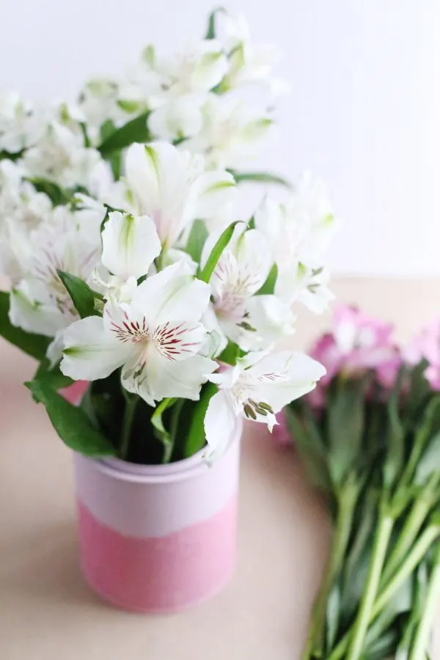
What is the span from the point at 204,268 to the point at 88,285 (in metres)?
0.06

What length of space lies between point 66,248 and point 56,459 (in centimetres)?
31

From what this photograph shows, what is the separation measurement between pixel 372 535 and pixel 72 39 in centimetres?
59

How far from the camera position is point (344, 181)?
90 centimetres

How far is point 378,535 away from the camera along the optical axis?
561 millimetres

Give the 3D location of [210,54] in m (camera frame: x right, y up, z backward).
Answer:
(-0.01, 0.18, -0.50)

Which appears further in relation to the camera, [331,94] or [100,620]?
[331,94]

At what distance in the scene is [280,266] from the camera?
1.40 ft

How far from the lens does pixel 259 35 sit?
2.65 ft

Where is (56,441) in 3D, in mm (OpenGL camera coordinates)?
(-144, -98, -681)

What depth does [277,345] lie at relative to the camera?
77cm

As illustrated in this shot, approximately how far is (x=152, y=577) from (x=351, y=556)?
0.49 feet

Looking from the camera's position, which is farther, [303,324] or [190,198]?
[303,324]

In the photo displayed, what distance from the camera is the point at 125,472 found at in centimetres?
46

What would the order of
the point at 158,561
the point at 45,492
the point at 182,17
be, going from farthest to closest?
the point at 182,17 > the point at 45,492 > the point at 158,561

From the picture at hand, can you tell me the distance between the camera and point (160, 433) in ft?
1.46

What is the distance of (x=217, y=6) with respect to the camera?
2.60 ft

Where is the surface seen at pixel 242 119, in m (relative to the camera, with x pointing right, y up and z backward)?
(0.01, 0.14, -0.50)

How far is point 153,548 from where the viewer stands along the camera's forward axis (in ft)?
1.61

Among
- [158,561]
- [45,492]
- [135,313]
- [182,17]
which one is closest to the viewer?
[135,313]

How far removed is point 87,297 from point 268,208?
0.35 feet

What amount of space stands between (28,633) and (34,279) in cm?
26

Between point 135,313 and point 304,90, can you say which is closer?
point 135,313
